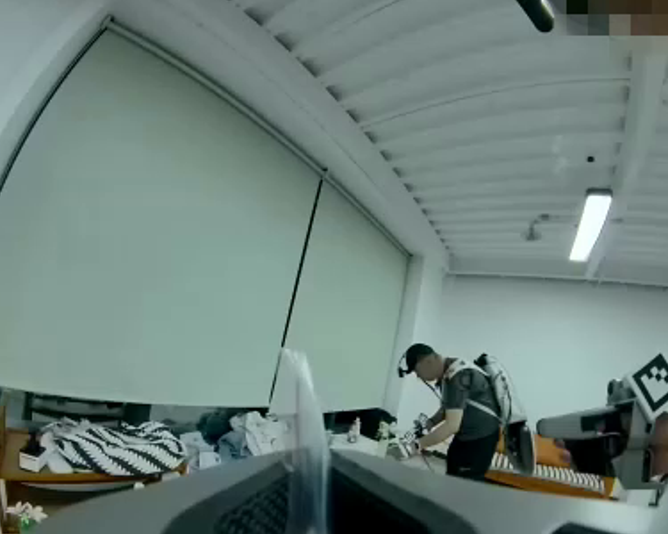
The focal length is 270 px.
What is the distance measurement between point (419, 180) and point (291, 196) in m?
1.39

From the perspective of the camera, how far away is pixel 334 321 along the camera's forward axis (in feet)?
7.39

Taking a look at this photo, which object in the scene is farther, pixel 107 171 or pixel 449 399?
pixel 449 399

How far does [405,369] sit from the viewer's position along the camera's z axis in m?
1.78

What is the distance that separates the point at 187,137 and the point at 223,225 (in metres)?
0.53

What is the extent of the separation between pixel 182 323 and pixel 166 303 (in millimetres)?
136

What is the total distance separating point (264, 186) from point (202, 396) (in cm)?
137.0

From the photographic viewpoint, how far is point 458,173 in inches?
94.28

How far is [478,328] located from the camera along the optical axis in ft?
12.08

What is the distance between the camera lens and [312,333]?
2.04m

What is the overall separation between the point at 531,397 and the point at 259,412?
139.78 inches

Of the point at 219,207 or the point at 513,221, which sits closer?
the point at 219,207

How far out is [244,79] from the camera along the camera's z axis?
148.4cm

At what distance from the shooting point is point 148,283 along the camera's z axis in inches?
45.19

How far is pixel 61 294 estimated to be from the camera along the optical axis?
0.83 m

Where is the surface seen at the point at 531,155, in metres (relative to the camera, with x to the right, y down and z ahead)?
(1.574, -0.946, 1.915)

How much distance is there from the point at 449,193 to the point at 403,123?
1.00m

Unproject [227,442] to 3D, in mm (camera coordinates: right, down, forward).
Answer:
(-685, 1111, 1405)

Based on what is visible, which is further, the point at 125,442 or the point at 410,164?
the point at 410,164

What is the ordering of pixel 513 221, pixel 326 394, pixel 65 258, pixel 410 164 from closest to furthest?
pixel 65 258 < pixel 326 394 < pixel 410 164 < pixel 513 221

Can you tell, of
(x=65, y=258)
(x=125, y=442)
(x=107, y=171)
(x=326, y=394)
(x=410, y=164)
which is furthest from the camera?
(x=410, y=164)

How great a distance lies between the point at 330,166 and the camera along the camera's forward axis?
7.243 ft

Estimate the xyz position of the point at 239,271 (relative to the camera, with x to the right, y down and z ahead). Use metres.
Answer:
(-0.566, 0.016, 1.568)
